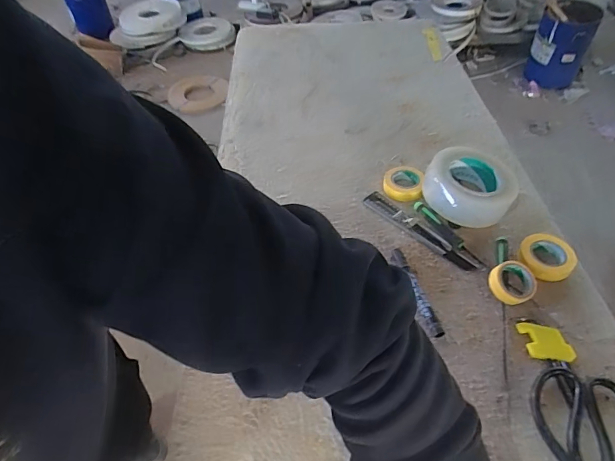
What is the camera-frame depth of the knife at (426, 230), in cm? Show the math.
Edges: (367, 195), (478, 269)
True span across the line of sight ~ 19.2 cm
Span in the image = sqrt((478 - 367)**2 + (269 - 195)**2) = 133 px
Focal length ~ 420 px
Distance from the camera = focal length * true span / span in the image = 420 * 19.2 / 133 = 60.6 cm
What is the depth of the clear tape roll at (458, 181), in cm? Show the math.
Edges: (421, 188), (519, 188)
True span across the line of sight ~ 14.4 cm
Span in the image = 519 - 421 = 98 px
Distance from the camera = focal length * true span / span in the image = 420 * 14.4 / 98 = 61.7 cm
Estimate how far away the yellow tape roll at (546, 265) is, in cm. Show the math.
Edges: (520, 258), (577, 258)
True span across the line of sight ~ 7.6 cm
Span in the image = 577 - 520 = 57 px
Distance from the camera = focal length * true span / span in the image = 420 * 7.6 / 57 = 56.0 cm
